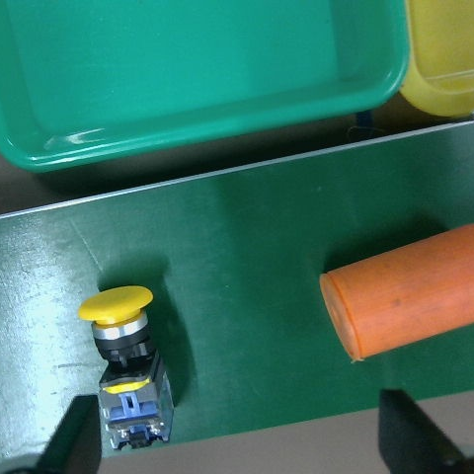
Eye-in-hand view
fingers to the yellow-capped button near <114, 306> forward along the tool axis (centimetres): 7.4
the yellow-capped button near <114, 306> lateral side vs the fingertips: left
